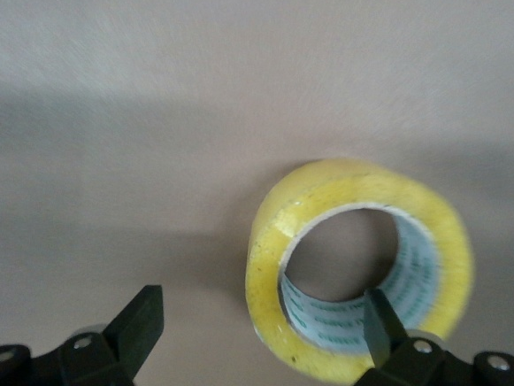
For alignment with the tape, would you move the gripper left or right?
right
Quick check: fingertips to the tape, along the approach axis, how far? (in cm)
roughly 1.0 cm
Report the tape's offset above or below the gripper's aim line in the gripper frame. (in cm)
2.0 cm down
